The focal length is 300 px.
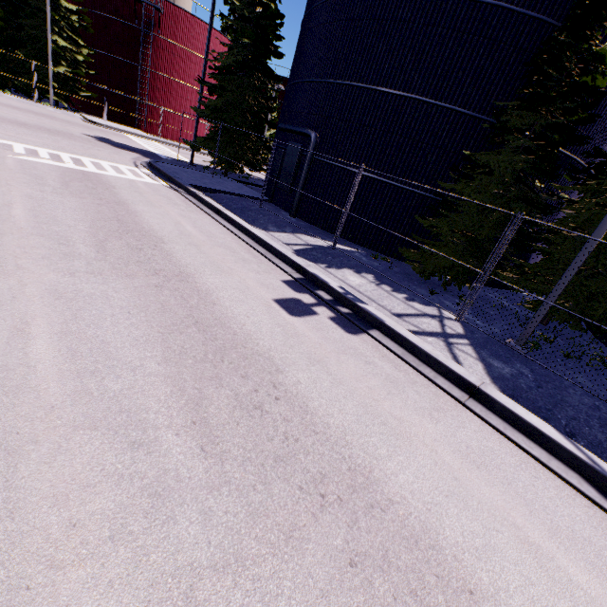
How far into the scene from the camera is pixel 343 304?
7.33 meters

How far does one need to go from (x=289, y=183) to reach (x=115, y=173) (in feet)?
25.4

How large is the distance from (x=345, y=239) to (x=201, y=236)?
7554mm

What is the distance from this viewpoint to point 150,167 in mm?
15969

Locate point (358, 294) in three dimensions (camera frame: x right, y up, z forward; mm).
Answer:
(1638, 271, 9117)

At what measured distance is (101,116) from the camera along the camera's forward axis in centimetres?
3338

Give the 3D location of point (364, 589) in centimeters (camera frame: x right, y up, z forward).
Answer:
(49, -228, 242)

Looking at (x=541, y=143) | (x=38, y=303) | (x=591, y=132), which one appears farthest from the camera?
(x=591, y=132)

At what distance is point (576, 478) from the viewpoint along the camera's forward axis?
168 inches

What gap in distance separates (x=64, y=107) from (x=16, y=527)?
41600mm

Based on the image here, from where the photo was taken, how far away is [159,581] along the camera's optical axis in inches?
82.4

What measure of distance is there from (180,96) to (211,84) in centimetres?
1972

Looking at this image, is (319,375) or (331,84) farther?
(331,84)

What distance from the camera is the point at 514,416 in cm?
496

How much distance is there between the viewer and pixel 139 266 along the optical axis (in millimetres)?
6039

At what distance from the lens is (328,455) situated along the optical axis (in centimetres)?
344

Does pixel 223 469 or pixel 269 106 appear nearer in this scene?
pixel 223 469

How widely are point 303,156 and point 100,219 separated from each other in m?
10.4

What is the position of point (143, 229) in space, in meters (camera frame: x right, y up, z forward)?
(-4.19, 1.95, 7.95)

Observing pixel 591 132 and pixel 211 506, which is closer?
pixel 211 506

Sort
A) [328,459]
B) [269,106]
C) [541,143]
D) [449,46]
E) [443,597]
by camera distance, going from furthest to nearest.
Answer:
[269,106] → [449,46] → [541,143] → [328,459] → [443,597]

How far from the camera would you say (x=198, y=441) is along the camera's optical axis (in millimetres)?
3105

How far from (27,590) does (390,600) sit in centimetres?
251
